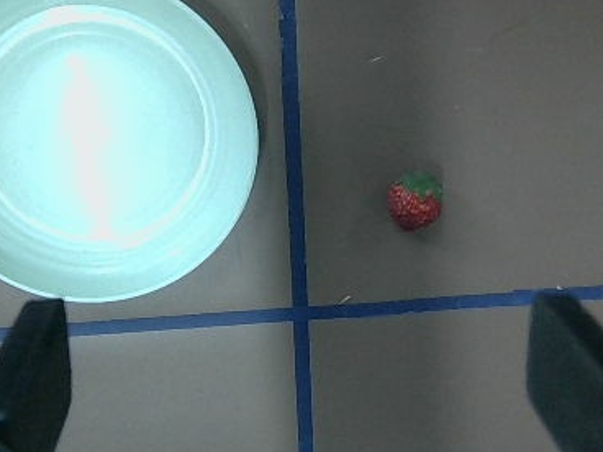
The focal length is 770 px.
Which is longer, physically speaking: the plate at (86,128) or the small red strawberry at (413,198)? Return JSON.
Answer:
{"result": "plate"}
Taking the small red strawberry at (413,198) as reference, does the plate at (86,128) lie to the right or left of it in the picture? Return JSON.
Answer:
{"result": "left"}
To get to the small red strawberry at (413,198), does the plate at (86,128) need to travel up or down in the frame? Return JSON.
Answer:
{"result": "down"}
